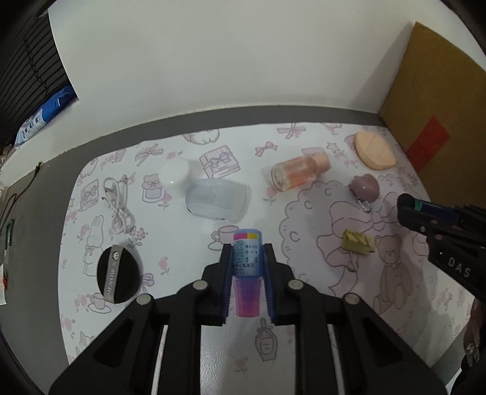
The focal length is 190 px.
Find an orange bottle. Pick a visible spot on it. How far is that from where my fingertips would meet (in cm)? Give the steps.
Where the fingertips would meet: pixel (247, 249), depth ≈ 13.1 cm
Orange bottle: pixel (292, 173), depth ≈ 16.8 cm
Ahead = object depth − fingertip depth = 16.8 − 13.1 = 3.7 cm
Right of the fingertips ≈ 4.2 cm
Down from the fingertips ≈ -6.0 cm
Distance = √(ahead² + right² + down²) = √(3.7² + 4.2² + (-6.0)²) = 8.2 cm
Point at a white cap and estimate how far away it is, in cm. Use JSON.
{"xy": [174, 173], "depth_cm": 16.4}
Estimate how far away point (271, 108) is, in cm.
25.0
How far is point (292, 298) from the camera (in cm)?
7.1
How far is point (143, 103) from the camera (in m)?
0.213
